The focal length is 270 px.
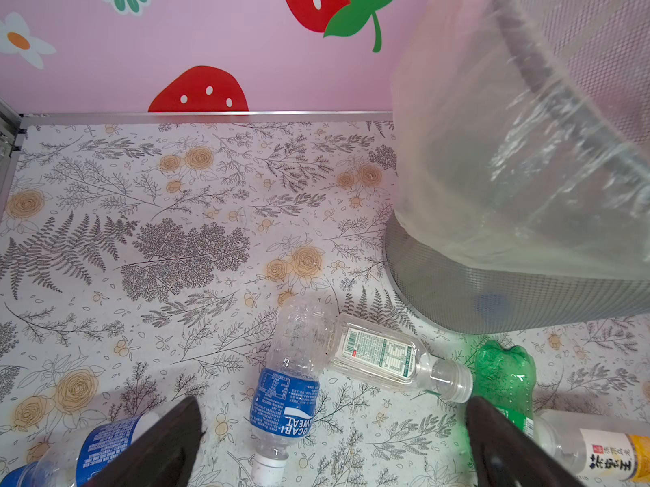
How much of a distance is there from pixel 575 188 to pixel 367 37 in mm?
405

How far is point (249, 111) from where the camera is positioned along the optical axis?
490 mm

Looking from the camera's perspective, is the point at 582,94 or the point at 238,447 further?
the point at 238,447

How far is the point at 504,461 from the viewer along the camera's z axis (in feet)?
0.225

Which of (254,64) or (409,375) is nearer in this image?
(409,375)

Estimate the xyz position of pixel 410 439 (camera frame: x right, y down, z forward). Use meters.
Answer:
(0.099, 0.212, 0.301)

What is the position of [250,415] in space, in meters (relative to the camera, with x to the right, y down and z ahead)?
(-0.071, 0.155, 0.260)

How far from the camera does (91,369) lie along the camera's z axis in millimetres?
305

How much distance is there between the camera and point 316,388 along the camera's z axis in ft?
0.887

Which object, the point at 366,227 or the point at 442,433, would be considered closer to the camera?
the point at 442,433

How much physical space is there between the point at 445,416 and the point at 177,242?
15.54 inches

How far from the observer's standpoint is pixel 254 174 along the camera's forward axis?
422mm

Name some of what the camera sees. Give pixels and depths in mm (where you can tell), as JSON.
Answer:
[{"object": "bin", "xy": [506, 295]}, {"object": "bench", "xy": [148, 253], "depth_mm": 361}]

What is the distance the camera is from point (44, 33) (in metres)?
0.362

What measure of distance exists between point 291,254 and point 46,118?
0.416m

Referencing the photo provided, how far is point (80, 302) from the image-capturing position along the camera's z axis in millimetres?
330

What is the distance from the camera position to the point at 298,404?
25.3cm

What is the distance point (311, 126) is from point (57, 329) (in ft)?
1.378
